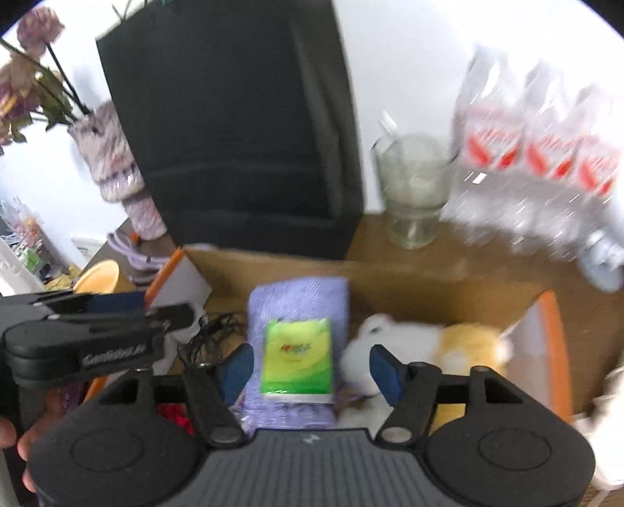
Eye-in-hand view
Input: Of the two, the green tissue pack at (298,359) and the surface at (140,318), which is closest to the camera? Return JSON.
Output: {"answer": "surface at (140,318)"}
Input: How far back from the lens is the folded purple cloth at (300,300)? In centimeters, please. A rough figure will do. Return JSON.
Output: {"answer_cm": 23}
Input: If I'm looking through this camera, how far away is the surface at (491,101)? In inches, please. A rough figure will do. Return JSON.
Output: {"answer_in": 7}
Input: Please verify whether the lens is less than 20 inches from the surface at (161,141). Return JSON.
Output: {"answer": true}
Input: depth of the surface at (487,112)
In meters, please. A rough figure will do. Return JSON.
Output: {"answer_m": 0.19}
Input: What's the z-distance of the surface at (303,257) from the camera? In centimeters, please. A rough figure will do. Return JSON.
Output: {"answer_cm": 32}
